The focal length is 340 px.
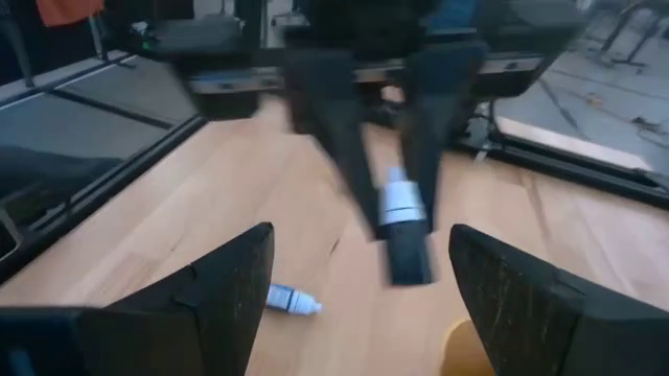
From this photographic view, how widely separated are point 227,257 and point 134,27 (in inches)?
27.00

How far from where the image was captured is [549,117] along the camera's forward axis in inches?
113.30

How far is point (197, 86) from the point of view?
0.155m

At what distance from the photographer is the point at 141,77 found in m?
1.986

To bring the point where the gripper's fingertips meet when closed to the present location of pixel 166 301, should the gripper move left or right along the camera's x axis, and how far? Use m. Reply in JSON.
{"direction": "left", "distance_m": 0.041}

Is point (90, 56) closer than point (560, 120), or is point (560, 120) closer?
point (90, 56)

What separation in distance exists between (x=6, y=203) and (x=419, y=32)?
1.031 ft

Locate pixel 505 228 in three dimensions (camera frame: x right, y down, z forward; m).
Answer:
(0.211, 0.048, 0.411)

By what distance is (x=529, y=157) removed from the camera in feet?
1.745

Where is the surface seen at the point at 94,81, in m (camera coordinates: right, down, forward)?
(-1.326, -0.593, 1.851)

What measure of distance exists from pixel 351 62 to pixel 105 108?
6.393 ft

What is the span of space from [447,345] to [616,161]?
0.606m

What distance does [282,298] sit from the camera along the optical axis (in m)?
0.267

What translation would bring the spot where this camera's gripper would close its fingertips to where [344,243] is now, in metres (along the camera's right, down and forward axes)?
(0.001, 0.038, 0.236)

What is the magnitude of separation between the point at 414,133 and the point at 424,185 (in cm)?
2.3

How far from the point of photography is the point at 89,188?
33.5cm

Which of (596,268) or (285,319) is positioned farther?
(596,268)

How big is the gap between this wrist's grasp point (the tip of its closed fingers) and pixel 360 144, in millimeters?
50

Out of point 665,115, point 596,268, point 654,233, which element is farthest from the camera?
point 665,115

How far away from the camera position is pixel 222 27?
150mm

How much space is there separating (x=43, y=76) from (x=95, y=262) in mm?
2076

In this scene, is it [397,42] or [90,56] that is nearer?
[397,42]

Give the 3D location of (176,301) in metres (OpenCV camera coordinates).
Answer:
(-0.028, 0.020, 0.061)

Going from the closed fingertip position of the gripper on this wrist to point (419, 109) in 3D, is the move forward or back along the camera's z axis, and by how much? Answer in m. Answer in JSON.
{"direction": "forward", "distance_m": 0.034}

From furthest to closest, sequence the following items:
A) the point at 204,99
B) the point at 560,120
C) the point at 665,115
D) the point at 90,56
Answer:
the point at 665,115
the point at 560,120
the point at 90,56
the point at 204,99

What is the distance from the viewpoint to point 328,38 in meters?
0.143

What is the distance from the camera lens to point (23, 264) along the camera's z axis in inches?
10.42
